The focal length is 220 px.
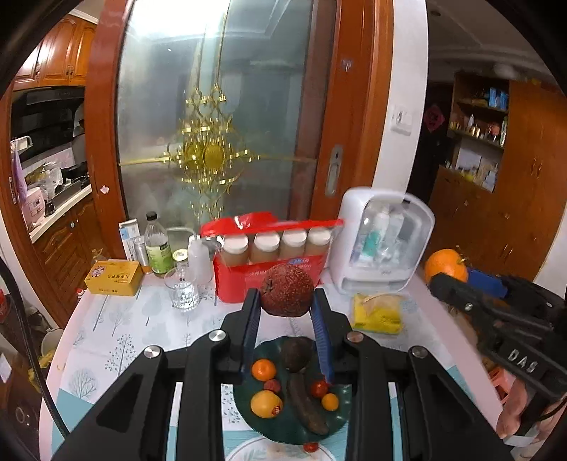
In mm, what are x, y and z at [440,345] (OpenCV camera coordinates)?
(445, 295, 440)

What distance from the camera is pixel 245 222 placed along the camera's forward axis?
17.87 inches

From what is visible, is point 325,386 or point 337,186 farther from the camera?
point 337,186

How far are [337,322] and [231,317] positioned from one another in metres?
0.05

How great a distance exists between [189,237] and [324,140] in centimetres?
48.5

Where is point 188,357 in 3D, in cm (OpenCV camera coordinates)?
(-3.4, 4.2, 6.5)

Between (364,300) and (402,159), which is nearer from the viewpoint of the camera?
(364,300)

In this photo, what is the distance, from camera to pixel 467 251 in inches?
56.72

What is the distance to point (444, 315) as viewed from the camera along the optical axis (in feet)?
1.76

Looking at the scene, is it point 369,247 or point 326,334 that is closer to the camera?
point 326,334

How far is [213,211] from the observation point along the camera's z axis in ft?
2.09

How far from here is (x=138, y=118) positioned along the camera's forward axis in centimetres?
43.6

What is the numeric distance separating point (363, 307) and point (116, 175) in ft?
2.55

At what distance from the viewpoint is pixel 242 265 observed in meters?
0.46

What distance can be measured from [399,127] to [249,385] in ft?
2.60

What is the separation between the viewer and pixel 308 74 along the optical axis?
475 millimetres

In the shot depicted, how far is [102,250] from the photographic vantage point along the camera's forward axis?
0.61m
